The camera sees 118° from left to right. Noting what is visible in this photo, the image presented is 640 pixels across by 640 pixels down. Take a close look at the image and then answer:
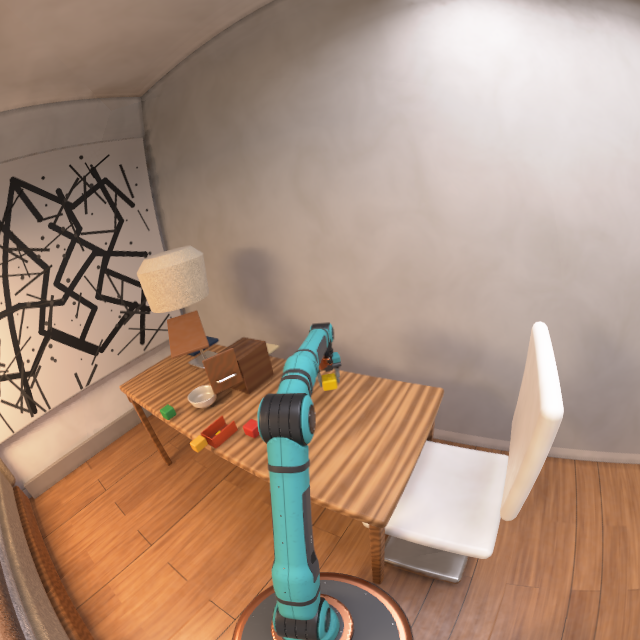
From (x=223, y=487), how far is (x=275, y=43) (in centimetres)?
283.0

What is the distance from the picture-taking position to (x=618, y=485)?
1052mm

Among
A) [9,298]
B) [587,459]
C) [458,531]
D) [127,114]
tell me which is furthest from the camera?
[127,114]

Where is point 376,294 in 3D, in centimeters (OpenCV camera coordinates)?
(32.0, -14.5, 173.1)

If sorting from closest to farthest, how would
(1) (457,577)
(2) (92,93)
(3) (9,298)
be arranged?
1. (1) (457,577)
2. (3) (9,298)
3. (2) (92,93)

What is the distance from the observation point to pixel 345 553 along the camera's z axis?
4.138 feet

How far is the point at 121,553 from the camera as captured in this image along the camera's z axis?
1220 millimetres

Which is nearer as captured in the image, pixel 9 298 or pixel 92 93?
pixel 9 298

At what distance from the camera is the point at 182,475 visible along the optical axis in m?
1.869

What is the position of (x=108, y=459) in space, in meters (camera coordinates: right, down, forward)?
(-1.791, 1.181, 2.007)

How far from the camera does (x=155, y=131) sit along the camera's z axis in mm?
2147

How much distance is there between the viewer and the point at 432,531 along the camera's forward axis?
2.883 feet

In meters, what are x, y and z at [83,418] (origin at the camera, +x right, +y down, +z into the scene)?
(-2.057, 0.857, 2.047)

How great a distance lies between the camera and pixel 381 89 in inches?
47.90

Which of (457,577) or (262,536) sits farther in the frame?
(262,536)

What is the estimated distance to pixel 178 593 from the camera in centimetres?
103.8

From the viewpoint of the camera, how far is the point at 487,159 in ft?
3.695

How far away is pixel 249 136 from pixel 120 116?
5.064 ft

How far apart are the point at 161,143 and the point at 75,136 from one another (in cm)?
80.7

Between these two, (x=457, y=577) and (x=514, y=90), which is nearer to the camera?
(x=514, y=90)

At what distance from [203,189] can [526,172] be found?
212.5 centimetres

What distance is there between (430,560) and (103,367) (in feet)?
8.765

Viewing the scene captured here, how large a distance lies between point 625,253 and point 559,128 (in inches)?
25.24
